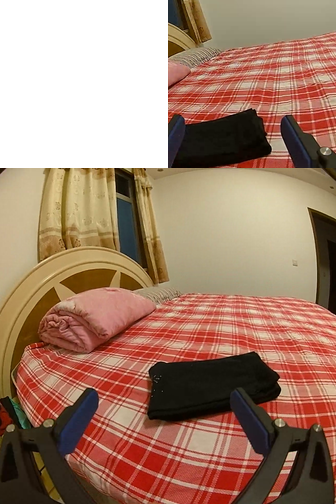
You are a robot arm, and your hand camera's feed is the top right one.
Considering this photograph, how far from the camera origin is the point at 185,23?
5.983ft

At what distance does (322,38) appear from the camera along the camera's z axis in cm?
133.8

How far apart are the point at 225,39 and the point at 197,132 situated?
6.495 feet

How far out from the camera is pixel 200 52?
1.37 meters

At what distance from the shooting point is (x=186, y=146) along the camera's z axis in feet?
1.16

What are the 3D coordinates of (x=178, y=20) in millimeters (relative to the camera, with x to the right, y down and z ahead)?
(-880, -775, 1779)

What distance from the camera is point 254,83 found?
71.7cm

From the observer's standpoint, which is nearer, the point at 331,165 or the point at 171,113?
the point at 331,165

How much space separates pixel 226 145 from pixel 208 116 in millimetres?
198

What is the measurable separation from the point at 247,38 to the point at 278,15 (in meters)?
0.54

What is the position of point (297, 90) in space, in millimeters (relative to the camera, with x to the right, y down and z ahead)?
(171, 24, 606)

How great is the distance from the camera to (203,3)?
2.12 metres

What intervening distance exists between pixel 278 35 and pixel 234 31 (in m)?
0.62

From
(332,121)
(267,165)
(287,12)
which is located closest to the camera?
(267,165)

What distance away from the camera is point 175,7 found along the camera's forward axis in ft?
5.66

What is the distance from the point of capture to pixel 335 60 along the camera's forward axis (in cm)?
77.3

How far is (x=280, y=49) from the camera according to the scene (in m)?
1.23

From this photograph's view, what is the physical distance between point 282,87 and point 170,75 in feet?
1.99

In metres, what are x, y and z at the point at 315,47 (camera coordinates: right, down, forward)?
(0.460, -0.252, 1.108)

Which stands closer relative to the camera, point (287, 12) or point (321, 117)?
point (321, 117)

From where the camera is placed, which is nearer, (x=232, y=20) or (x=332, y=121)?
(x=332, y=121)

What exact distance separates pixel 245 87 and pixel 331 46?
28.61 inches

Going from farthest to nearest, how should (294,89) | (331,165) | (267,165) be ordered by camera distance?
(294,89)
(267,165)
(331,165)
